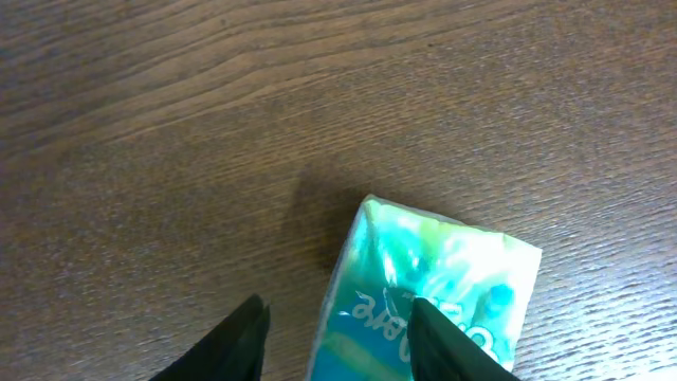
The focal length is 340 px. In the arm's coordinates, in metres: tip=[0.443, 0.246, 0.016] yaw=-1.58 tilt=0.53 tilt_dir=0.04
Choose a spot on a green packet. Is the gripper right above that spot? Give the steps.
Green packet: at (415, 255)
Spot straight below the gripper: (334, 315)
Offset right in the picture: about 0.022 m
Offset up in the picture: about 0.016 m
Picture right, in the arm's axes = (cos(yaw), sin(yaw)) = (cos(-1.58), sin(-1.58)) = (-0.009, -1.000)
Picture up, in the arm's axes = (-sin(yaw), cos(yaw)) = (1.000, -0.009)
Move = offset right * picture right + offset up * picture up = 0.022 * (-0.009, -1.000) + 0.016 * (1.000, -0.009) = (0.016, -0.022) m
Goal = tip + move = (0.443, 0.246) + (0.016, -0.022) = (0.459, 0.224) m
Distance to move = sqrt(0.016^2 + (-0.022)^2) = 0.027 m
Lined up (within 0.02 m)? 0.027 >= 0.02, so no
